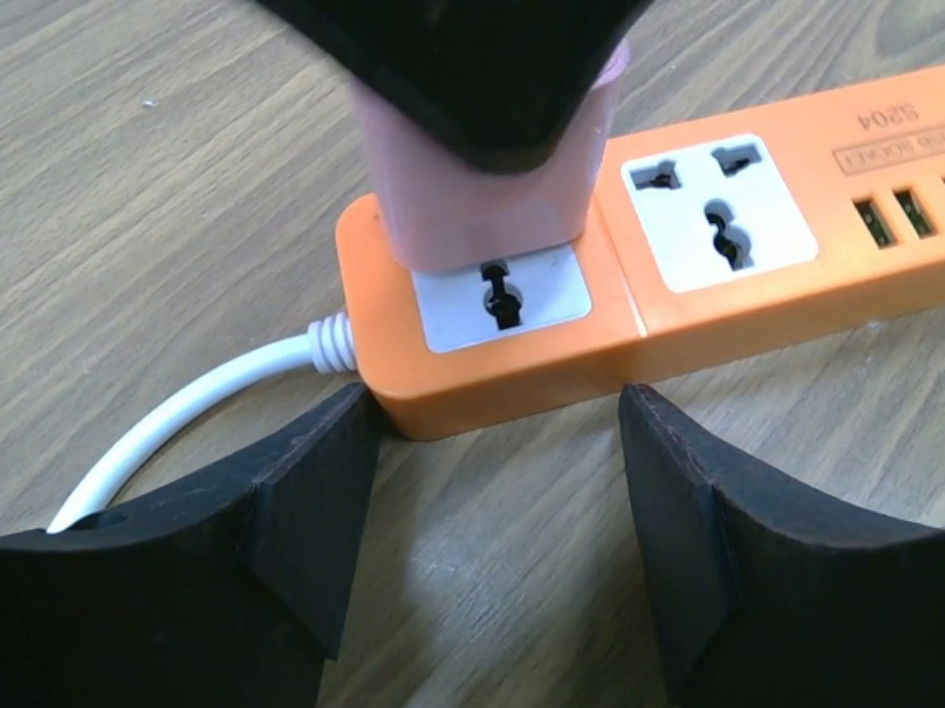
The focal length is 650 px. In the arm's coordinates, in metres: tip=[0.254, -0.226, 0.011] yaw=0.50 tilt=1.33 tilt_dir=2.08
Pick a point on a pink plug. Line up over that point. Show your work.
Pink plug: at (450, 215)
Where the gripper would land: (502, 395)
Offset right in the image ≈ -0.005 m
Offset up in the image ≈ 0.015 m
Image right, in the arm's axes = (cos(yaw), sin(yaw)) = (cos(0.50), sin(0.50)) = (0.878, 0.479)
Image up, in the arm's axes = (-sin(yaw), cos(yaw)) = (-0.479, 0.878)
Move = offset right × image right + offset up × image up = -0.005 × (0.878, 0.479) + 0.015 × (-0.479, 0.878) = (-0.012, 0.011) m
New position = tip + move = (0.254, -0.226) + (-0.012, 0.011) = (0.242, -0.215) m
Distance to move = √((-0.012)² + 0.011²) = 0.016 m
Lined up before moving (within 0.02 m)? 0.016 < 0.02, so yes
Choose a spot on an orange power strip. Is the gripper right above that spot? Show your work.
Orange power strip: at (772, 225)
Where the gripper would land: (502, 395)
Offset right in the image ≈ 0.059 m
Offset up in the image ≈ 0.028 m
Image right, in the arm's axes = (cos(yaw), sin(yaw)) = (cos(0.50), sin(0.50)) = (0.878, 0.479)
Image up, in the arm's axes = (-sin(yaw), cos(yaw)) = (-0.479, 0.878)
Move = offset right × image right + offset up × image up = 0.059 × (0.878, 0.479) + 0.028 × (-0.479, 0.878) = (0.038, 0.053) m
New position = tip + move = (0.254, -0.226) + (0.038, 0.053) = (0.292, -0.173) m
Distance to move = √(0.038² + 0.053²) = 0.065 m
Lined up (within 0.02 m)? 0.065 ≥ 0.02, so no
